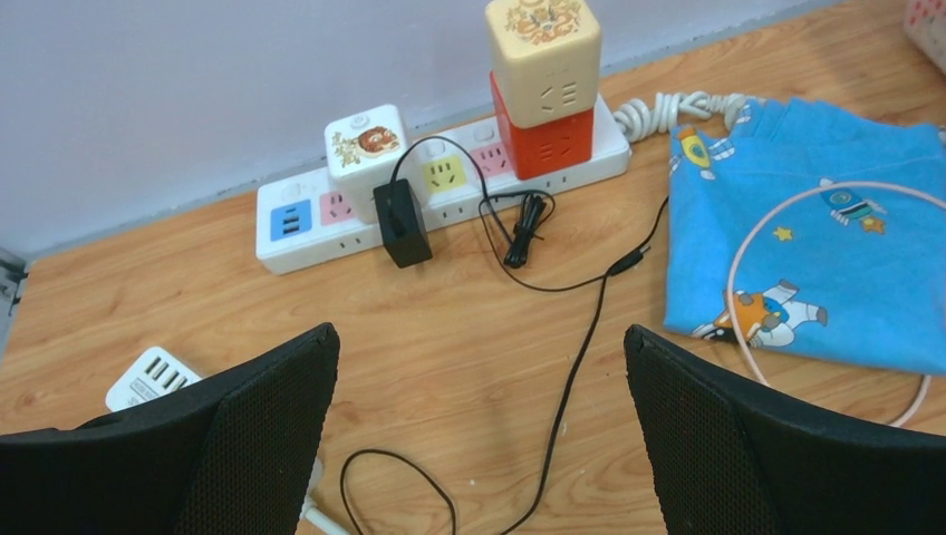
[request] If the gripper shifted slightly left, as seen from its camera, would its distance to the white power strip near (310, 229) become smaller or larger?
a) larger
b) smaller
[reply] b
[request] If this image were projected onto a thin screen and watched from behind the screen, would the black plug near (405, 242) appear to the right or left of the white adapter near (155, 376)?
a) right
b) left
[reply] b
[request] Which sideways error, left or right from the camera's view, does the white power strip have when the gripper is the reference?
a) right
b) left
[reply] b
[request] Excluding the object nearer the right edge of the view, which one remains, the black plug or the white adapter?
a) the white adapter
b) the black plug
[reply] a
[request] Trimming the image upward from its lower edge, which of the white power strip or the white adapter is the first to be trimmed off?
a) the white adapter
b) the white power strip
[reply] a
